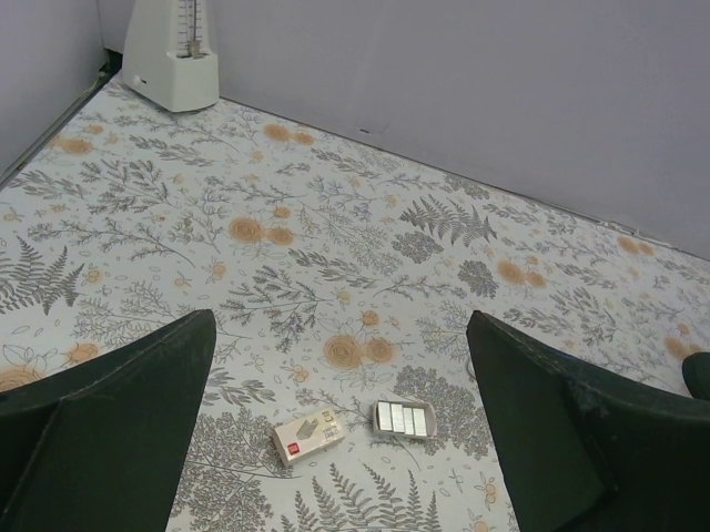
Relative to the end effector, the box at (316, 431) falls on the left.
Seen from the camera, the box at (316, 431) lies at a depth of 37cm.
